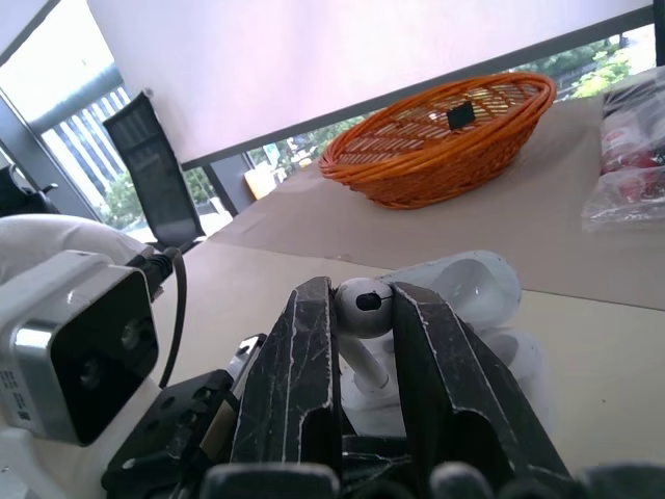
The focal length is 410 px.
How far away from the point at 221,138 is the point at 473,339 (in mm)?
1228

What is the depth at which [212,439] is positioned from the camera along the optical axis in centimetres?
13.0

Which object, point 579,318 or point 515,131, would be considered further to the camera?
point 515,131

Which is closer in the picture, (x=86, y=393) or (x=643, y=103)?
(x=86, y=393)

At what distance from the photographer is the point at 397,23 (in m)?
0.760

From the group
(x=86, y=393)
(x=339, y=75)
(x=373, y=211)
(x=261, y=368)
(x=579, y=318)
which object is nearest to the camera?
(x=261, y=368)

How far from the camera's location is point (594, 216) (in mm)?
295

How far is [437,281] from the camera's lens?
110 mm

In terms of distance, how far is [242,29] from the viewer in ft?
3.159

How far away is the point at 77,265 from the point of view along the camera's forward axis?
126 mm

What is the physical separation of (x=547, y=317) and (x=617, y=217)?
97 mm

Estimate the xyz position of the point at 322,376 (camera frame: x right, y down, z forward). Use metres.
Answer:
(-0.002, 0.019, 0.062)

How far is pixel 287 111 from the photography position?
999 millimetres

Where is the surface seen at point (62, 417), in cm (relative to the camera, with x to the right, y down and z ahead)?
(-7.3, 4.5, 10.6)

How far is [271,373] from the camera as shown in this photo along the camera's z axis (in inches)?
2.53

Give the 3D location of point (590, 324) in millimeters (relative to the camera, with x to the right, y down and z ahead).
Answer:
(155, 45, 241)

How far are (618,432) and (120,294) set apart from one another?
220mm

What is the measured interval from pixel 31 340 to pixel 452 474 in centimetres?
10.2

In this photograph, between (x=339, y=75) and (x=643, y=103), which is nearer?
(x=643, y=103)

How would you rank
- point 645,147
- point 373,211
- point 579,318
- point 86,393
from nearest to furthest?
point 86,393 < point 579,318 < point 645,147 < point 373,211

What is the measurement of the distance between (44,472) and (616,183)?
14.46 inches

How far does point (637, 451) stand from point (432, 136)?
451 mm

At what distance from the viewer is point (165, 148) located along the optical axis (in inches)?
49.31
